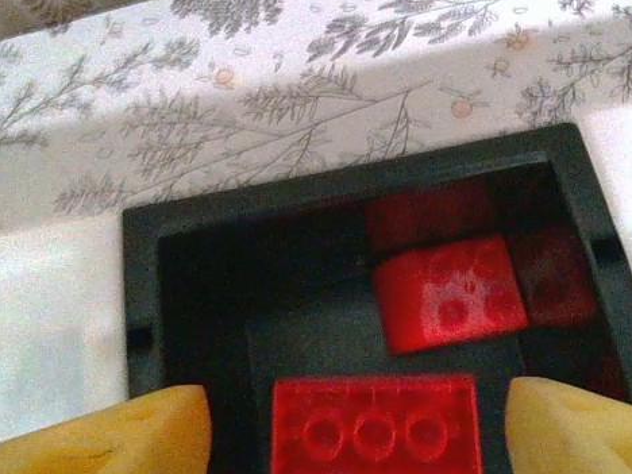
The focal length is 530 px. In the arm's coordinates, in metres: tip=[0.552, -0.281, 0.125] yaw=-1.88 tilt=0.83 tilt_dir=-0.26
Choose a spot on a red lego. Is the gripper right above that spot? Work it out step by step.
Red lego: at (377, 435)
Going straight down, the gripper lands at: (369, 415)
Offset right in the picture ≈ 0.002 m
Offset up in the picture ≈ -0.006 m
Picture right, in the arm's axes = (cos(yaw), sin(yaw)) = (cos(-1.88), sin(-1.88)) = (-0.304, -0.953)
Picture up, in the arm's axes = (-sin(yaw), cos(yaw)) = (0.953, -0.304)
Move = offset right * picture right + offset up * picture up = 0.002 * (-0.304, -0.953) + (-0.006) * (0.953, -0.304) = (-0.006, 0.000) m
New position = tip + move = (0.552, -0.281) + (-0.006, 0.000) = (0.546, -0.281) m
Length of the move = sqrt((-0.006)^2 + 0.000^2) = 0.006 m
Lined up (within 0.02 m)? 0.006 < 0.02, so yes
